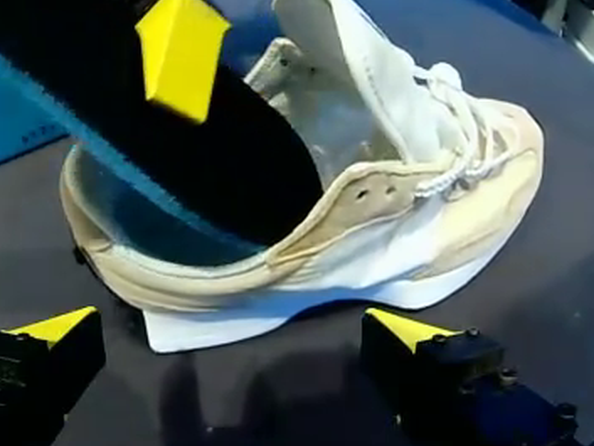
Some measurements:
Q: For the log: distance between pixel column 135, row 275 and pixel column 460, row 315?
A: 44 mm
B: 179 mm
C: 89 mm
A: B
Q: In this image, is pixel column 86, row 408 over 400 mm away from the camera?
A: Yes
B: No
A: B
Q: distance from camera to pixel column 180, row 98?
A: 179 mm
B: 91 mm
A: B
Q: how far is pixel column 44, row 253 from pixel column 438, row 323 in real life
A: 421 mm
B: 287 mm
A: B
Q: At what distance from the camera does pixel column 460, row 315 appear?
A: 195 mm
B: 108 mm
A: A
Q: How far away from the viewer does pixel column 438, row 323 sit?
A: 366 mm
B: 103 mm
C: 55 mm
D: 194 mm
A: D
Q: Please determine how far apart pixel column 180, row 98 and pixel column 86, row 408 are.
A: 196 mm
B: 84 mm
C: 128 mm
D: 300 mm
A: A
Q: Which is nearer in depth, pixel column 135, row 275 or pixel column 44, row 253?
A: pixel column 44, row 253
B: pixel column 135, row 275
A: B
